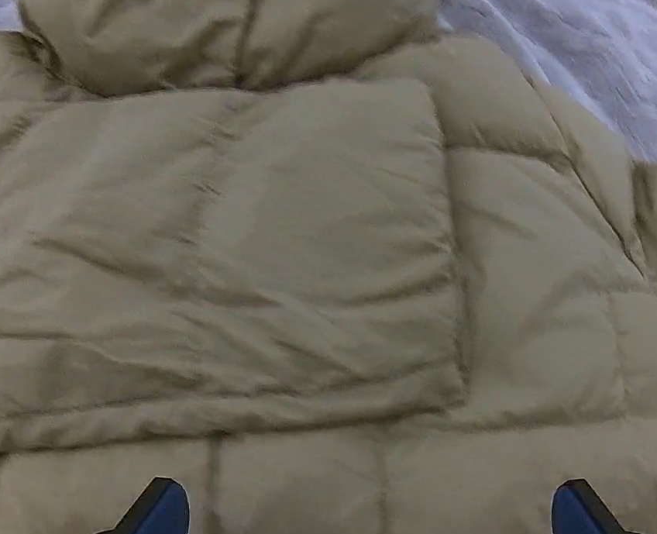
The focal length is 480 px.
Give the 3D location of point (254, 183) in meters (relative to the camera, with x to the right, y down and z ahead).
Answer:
(-0.027, -0.031, 0.173)

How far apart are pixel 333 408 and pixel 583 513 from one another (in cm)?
9.2

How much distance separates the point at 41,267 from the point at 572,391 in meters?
0.20

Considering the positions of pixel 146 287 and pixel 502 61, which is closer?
pixel 146 287

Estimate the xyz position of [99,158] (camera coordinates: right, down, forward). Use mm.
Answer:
(-92, -47, 176)

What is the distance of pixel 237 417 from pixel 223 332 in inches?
1.11

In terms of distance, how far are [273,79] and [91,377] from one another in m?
0.15

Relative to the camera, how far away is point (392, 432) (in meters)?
0.15

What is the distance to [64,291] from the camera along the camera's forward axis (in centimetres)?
14.9

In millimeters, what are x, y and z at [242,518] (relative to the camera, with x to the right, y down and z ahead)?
(-29, 79, 136)

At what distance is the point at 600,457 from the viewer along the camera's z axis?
5.83 inches

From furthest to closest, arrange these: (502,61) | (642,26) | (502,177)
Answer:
(642,26) > (502,61) > (502,177)

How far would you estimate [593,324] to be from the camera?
0.573 ft

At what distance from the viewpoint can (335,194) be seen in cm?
17.2

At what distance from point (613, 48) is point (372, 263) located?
1.045 ft

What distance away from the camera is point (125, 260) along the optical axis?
0.517ft

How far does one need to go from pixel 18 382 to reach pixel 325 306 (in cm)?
11.1

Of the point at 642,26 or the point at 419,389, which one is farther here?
the point at 642,26

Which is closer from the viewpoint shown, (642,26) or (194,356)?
(194,356)

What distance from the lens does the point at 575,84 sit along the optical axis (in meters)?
0.29

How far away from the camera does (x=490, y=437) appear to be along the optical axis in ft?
0.50

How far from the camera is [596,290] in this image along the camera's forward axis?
0.598 ft

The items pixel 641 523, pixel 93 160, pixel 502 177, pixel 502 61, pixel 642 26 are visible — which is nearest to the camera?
pixel 641 523
